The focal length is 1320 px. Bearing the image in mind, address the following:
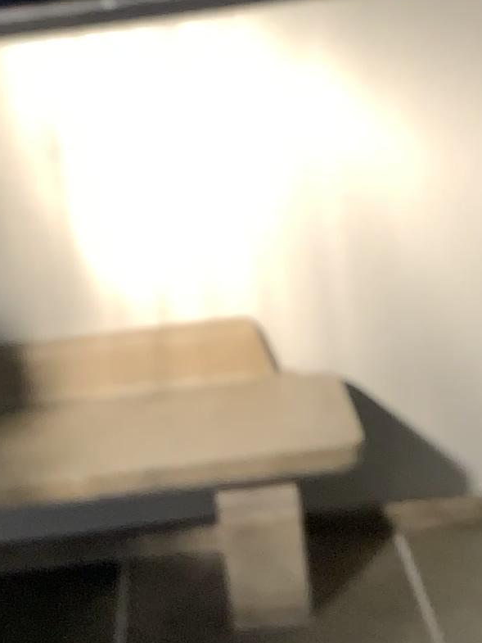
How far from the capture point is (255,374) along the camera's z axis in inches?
129

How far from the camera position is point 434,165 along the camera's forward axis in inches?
127

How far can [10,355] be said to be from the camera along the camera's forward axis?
3.26 m

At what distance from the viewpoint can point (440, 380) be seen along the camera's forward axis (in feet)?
11.0

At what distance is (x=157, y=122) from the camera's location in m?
3.14

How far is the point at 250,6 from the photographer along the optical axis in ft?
10.1

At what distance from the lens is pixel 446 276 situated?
3293mm

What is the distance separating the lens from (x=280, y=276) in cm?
327
